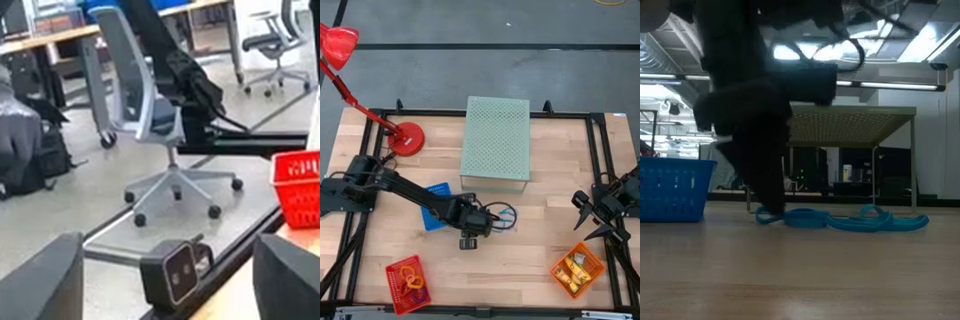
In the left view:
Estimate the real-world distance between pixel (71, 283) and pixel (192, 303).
392 mm
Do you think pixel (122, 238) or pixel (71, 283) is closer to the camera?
Pixel (71, 283)
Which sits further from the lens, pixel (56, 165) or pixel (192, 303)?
Pixel (56, 165)
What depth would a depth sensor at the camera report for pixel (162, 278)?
450 mm
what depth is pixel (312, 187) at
587 mm
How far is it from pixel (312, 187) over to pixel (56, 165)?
3159 mm
